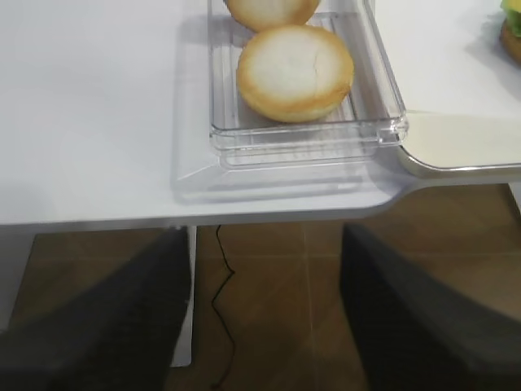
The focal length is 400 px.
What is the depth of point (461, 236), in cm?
118.9
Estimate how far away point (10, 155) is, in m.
0.32
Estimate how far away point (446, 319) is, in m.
0.07
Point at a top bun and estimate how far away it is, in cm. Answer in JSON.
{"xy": [261, 15], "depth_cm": 36.2}
